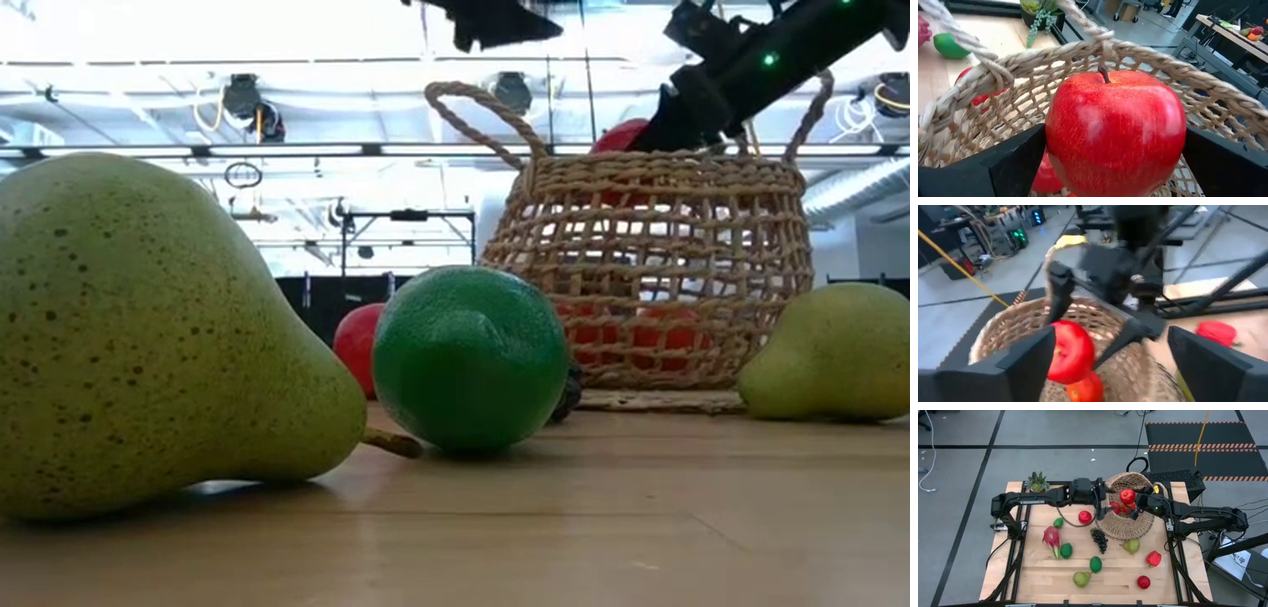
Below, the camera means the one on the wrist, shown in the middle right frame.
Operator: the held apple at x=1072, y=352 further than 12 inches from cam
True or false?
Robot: false
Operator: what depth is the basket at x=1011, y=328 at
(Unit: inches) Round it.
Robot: The depth is 13 inches.
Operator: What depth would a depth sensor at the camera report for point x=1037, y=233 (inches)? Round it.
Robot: Close to 190 inches.
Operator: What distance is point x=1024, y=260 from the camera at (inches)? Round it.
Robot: Roughly 136 inches.
